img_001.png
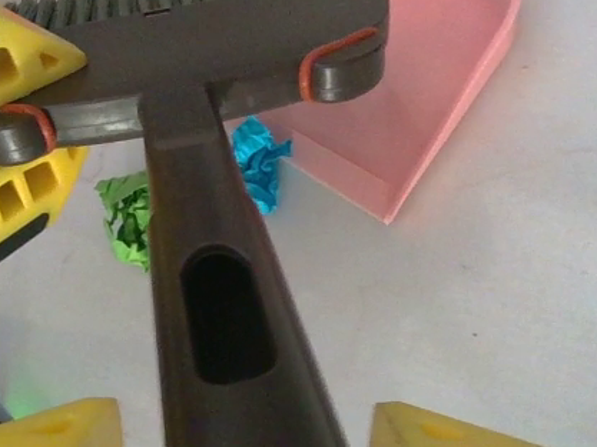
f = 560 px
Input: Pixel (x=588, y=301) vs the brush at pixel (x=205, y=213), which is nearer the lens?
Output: The brush at pixel (x=205, y=213).
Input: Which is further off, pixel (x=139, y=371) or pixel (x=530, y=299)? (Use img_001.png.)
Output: Pixel (x=139, y=371).
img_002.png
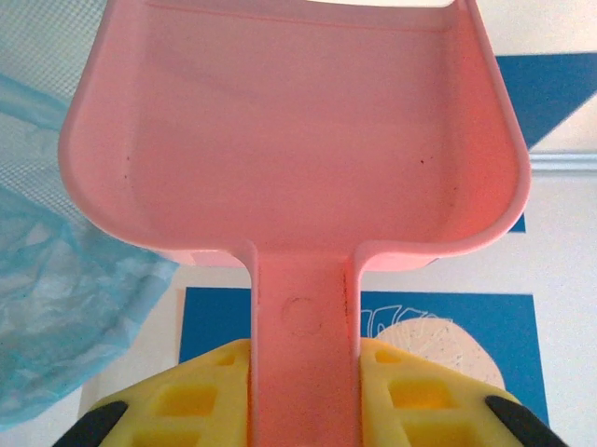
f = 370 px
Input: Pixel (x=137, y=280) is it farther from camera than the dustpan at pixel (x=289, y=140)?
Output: Yes.
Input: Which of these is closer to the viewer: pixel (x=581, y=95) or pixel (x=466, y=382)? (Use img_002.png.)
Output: Pixel (x=466, y=382).
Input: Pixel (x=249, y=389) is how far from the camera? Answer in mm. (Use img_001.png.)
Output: Approx. 73 millimeters.
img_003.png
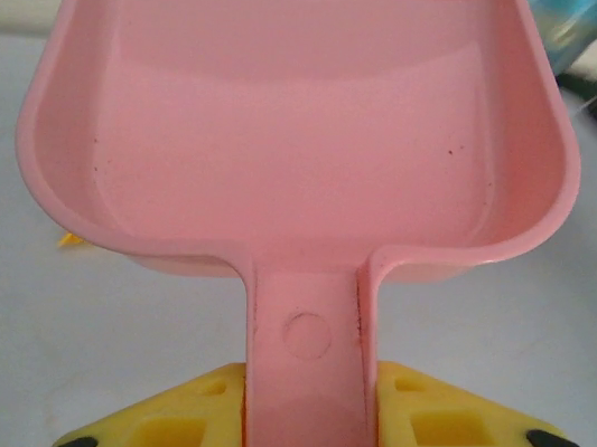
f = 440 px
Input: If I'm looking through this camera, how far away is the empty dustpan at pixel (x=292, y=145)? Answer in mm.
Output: Approx. 139 millimeters.
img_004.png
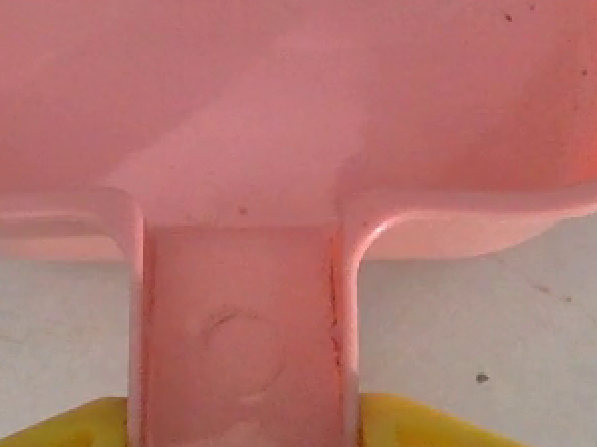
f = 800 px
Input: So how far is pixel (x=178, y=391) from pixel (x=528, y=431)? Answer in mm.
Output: Approx. 72 millimeters.
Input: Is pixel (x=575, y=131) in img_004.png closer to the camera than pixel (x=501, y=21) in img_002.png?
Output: Yes.
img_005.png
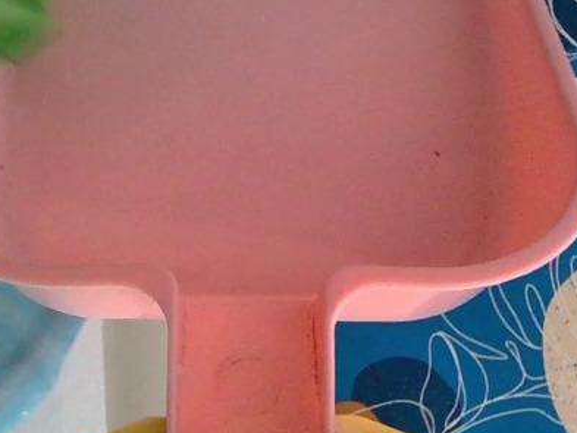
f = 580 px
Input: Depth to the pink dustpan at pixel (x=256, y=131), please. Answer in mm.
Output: Approx. 145 millimeters.
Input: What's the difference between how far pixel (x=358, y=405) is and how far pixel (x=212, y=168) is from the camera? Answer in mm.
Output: Approx. 470 millimeters.
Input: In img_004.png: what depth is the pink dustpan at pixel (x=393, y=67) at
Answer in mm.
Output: Approx. 140 millimeters.
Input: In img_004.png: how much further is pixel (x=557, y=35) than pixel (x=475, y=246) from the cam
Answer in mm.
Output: Approx. 26 millimeters.
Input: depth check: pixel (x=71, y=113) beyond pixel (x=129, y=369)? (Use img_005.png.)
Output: No.
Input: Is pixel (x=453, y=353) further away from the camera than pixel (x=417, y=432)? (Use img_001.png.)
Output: Yes.
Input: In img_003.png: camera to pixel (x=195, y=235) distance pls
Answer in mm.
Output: Approx. 129 millimeters.
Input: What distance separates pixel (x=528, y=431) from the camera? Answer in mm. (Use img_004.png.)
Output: Approx. 136 millimeters.
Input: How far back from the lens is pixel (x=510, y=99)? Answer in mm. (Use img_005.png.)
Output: Approx. 149 millimeters.
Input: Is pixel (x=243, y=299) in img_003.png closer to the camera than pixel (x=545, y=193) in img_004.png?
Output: No.
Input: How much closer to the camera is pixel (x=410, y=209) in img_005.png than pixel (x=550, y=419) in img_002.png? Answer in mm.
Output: 443 millimeters.
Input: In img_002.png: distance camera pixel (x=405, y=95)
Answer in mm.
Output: Approx. 148 millimeters.
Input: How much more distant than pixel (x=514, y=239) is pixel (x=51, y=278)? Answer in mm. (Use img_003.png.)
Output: Approx. 294 millimeters.
